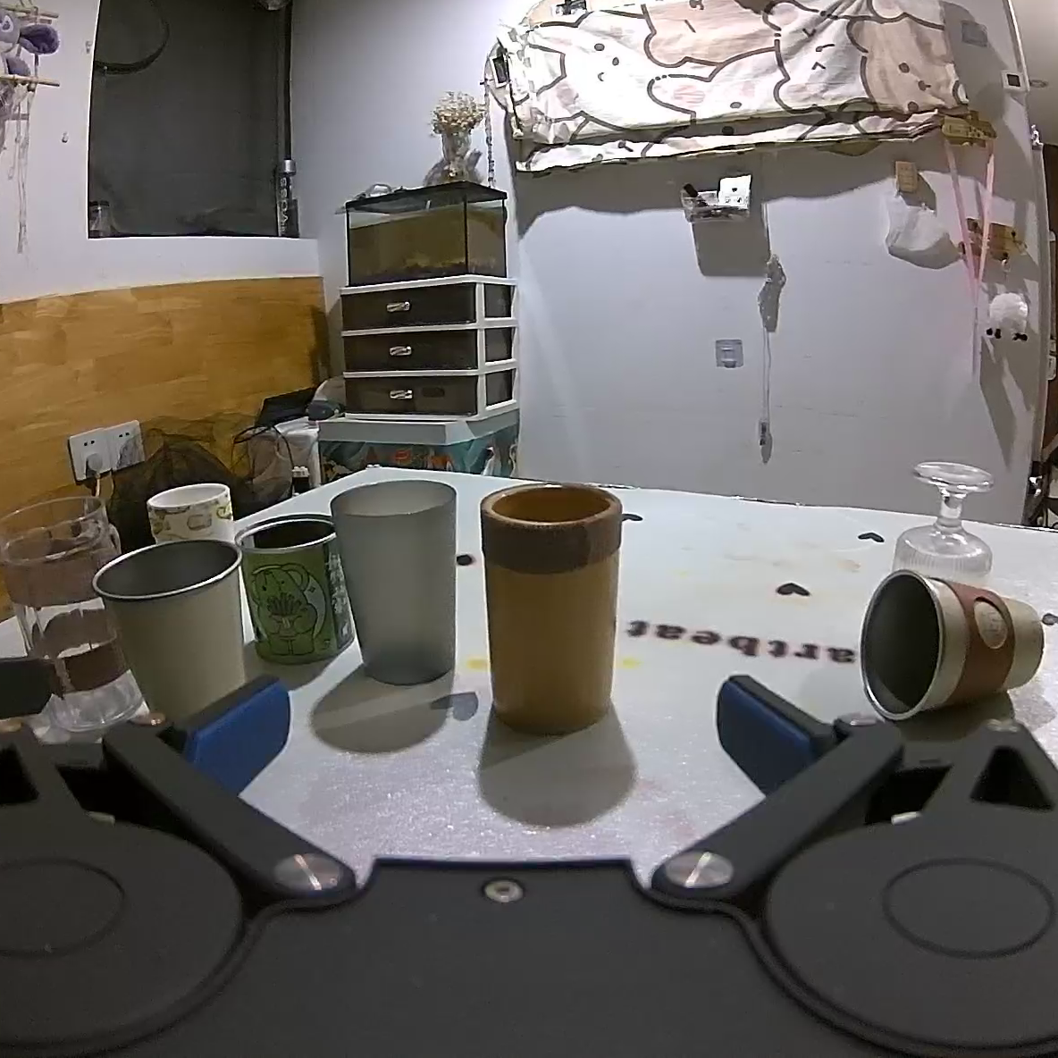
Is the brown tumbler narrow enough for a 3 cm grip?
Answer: No.
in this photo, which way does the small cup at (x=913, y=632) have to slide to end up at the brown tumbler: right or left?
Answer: Left.
